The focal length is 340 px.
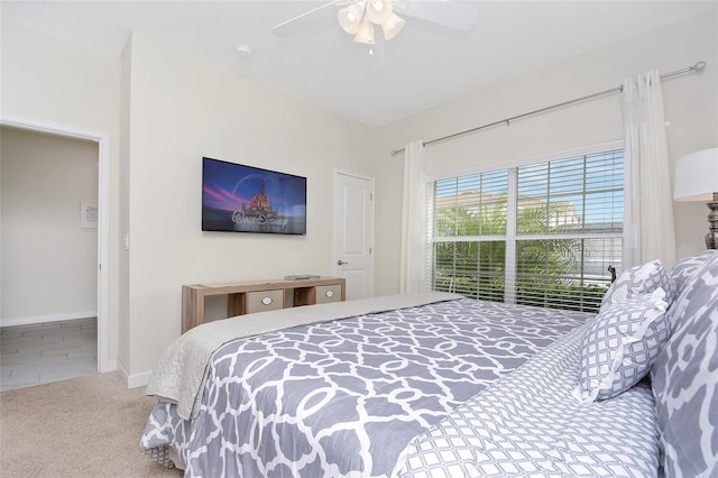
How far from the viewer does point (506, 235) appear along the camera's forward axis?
333 centimetres

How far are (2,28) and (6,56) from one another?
0.66 ft

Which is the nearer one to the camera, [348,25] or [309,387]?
[309,387]

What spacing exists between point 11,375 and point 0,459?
4.57 ft

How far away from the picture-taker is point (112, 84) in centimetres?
290

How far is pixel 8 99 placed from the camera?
247 centimetres

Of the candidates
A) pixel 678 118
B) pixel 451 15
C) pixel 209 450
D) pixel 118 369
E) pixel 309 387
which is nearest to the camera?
pixel 309 387

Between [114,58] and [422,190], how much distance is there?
3.14 meters

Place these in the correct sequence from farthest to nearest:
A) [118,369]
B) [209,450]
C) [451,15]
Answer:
[118,369], [451,15], [209,450]

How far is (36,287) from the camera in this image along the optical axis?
446 centimetres

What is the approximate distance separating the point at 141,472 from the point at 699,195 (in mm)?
3183

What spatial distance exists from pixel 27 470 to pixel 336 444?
5.90 ft

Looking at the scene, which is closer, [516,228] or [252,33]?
[252,33]

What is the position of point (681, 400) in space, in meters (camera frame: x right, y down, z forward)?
(0.62, 0.31, 0.65)

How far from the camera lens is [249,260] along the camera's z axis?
10.8 feet

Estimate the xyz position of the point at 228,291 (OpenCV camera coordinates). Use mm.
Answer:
(-1040, 415, 2695)

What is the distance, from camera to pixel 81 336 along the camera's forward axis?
381 cm

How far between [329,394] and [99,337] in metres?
2.88

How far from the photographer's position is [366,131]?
14.7ft

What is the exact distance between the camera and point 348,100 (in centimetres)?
376

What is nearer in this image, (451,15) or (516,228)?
(451,15)

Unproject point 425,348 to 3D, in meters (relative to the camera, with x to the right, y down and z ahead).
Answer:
(0.26, 0.42, 1.31)

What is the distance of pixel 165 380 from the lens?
1453mm
